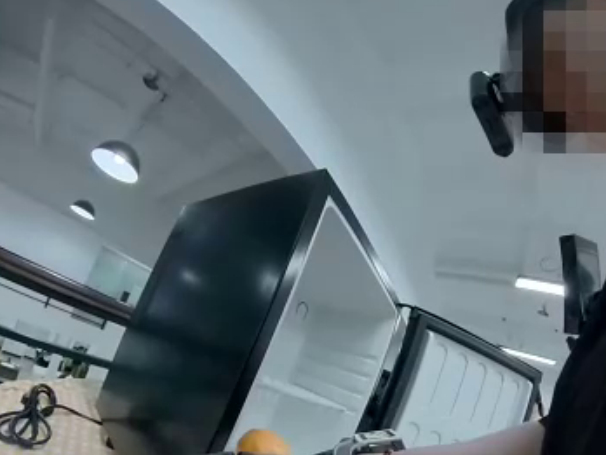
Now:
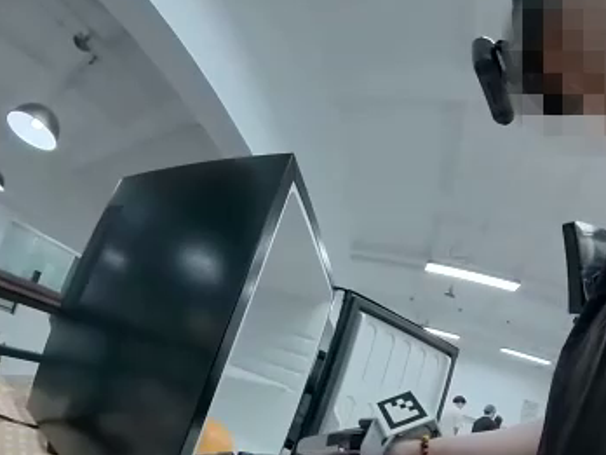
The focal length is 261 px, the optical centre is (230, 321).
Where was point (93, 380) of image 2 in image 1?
[150, 383]
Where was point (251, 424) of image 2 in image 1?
[307, 444]
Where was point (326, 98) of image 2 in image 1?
[392, 109]
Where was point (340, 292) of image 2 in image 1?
[405, 309]
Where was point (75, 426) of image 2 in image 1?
[136, 426]
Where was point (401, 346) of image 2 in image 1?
[475, 368]
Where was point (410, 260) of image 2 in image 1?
[498, 276]
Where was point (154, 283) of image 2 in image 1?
[205, 298]
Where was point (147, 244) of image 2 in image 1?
[204, 263]
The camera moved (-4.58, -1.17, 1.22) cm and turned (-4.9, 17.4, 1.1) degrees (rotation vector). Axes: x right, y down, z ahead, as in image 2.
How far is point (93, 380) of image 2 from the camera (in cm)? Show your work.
In image 1: (150, 383)
Lens distortion: too large to triangulate
Estimated depth ~ 32.0 cm
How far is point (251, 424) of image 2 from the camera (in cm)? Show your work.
In image 1: (307, 444)
Lens distortion: too large to triangulate
Estimated depth ~ 60.0 cm
